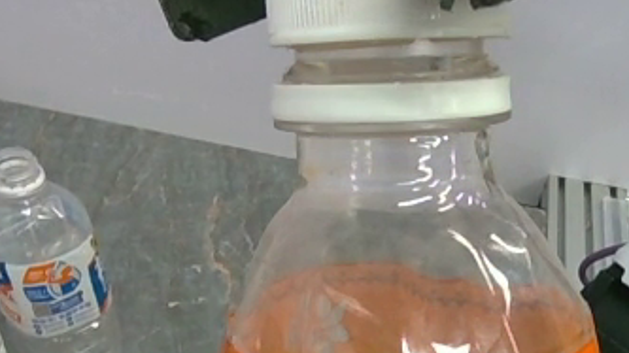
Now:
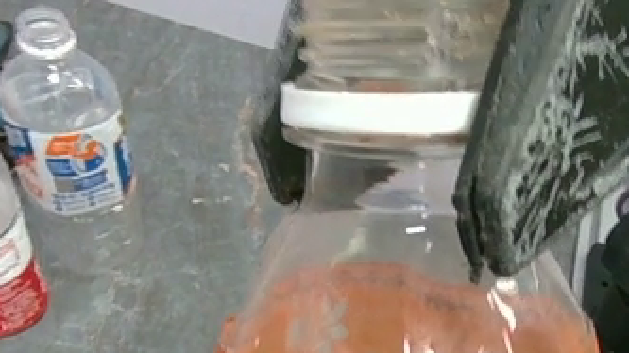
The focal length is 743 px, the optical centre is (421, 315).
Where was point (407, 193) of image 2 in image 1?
moved
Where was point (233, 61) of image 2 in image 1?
[198, 161]
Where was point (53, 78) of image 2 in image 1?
[26, 211]
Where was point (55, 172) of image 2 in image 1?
[33, 299]
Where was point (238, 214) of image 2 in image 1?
[214, 313]
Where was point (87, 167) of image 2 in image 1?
[64, 290]
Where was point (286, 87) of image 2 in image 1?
moved
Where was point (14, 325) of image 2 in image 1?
out of view
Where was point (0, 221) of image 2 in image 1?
out of view
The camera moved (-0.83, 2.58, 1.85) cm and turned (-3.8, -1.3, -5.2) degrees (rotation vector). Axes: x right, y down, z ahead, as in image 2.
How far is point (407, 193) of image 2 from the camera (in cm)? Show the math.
Same point in image 1: it moved, so can't triangulate
Depth ≈ 8.9 cm
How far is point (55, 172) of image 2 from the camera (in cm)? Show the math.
Same point in image 1: (33, 299)
Lens distortion: small
Corrected for the turn = (33, 299) rotated by (3.8, 1.3, 5.2) degrees = (57, 216)
Parallax in y = 216 - 172 = 44 px
Pixels from centre = 216 - 315 = -99 px
Depth = (focal length · move down - pixels from centre · move ahead) / parallax = (743 · 2.58 - (-99) · 1.85) / 44 = (1916.94 - (-183.15)) / 44 = 2100.09 / 44 = 47.7 cm
